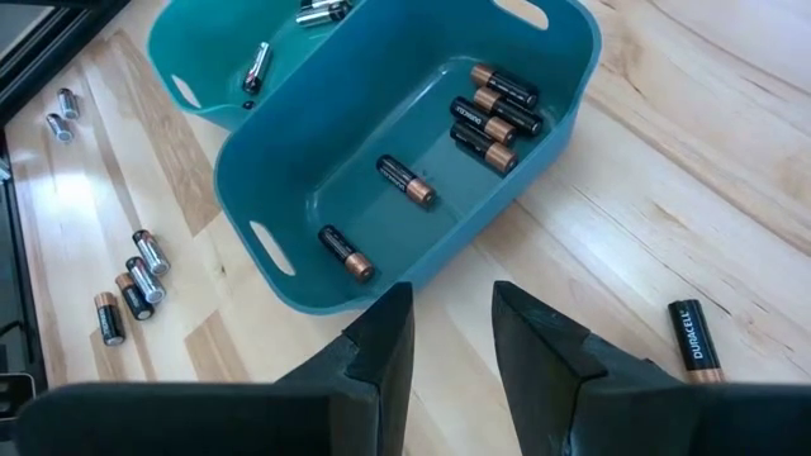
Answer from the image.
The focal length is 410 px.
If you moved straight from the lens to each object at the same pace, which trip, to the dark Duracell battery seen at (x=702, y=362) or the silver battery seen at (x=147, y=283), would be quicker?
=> the dark Duracell battery
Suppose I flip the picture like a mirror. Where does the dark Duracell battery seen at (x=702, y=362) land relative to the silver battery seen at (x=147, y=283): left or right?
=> left
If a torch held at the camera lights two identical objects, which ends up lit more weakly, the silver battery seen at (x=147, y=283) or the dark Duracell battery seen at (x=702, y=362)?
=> the silver battery
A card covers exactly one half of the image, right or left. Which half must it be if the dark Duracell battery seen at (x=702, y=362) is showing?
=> left
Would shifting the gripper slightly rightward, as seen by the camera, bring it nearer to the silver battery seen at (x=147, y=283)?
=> no
